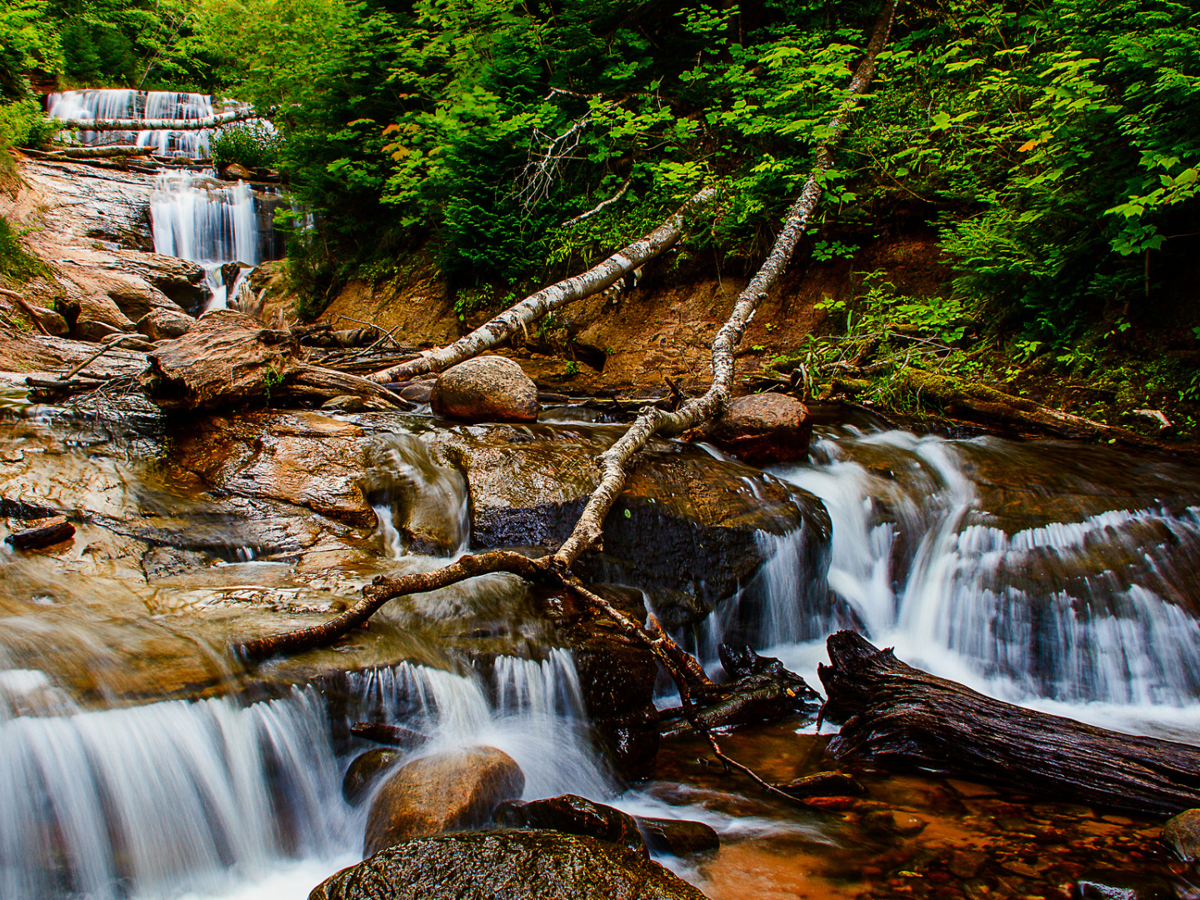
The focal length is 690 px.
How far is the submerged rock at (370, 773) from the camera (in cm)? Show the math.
Opposite edges: (396, 748), (347, 802)
Physical size ≈ 34.2 cm
Size in pixels = √((396 - 347)² + (802 - 748)²) = 73 px
Distance from the camera = focal length × physical size / size in pixels = 690 × 34.2 / 73 = 323.3 cm
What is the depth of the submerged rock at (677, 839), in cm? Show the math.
Opposite edges: (642, 834), (719, 840)
Physical size ≈ 33.6 cm
Size in pixels = √((719 - 642)² + (840 - 834)²) = 77 px
Distance from the camera = focal length × physical size / size in pixels = 690 × 33.6 / 77 = 301.1 cm
